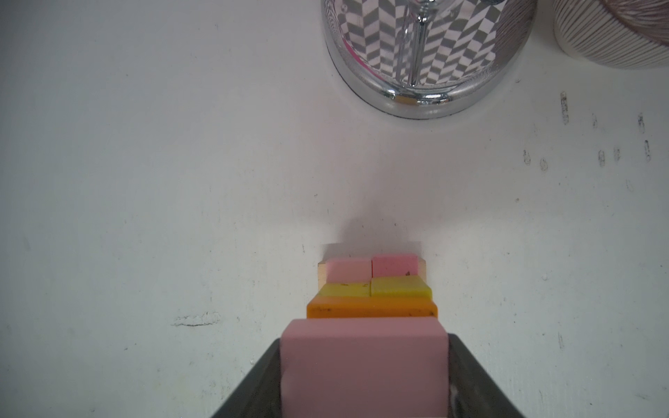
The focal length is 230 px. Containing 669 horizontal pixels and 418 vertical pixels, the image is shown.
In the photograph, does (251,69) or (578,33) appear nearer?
(578,33)

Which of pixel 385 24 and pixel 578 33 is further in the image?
pixel 385 24

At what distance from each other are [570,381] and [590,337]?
1.35 inches

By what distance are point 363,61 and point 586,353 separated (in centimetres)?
25.3

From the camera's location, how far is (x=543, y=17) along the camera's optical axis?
17.3 centimetres

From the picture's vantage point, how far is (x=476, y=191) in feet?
0.571

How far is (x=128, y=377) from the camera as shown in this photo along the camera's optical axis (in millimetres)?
187

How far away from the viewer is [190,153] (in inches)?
7.37

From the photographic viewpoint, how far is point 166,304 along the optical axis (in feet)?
0.611

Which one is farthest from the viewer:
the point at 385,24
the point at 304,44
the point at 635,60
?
the point at 304,44

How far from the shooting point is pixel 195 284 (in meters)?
0.185

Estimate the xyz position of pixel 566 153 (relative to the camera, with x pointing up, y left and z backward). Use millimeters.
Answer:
(49, -151, -171)

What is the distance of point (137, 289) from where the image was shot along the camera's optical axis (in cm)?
18.8

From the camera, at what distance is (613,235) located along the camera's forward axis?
0.168m

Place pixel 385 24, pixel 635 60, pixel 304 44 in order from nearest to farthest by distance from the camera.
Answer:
1. pixel 635 60
2. pixel 385 24
3. pixel 304 44

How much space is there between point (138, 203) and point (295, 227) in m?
0.132

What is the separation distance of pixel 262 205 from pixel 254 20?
0.140 meters

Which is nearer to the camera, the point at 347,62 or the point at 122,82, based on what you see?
the point at 347,62

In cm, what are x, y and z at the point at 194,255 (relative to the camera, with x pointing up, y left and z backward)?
(-2.5, 13.2, -18.6)

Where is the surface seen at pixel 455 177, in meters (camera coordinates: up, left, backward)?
(0.032, -0.072, -0.175)

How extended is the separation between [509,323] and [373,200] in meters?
0.130

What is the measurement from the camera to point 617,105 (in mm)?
169

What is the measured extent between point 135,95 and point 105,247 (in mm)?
118
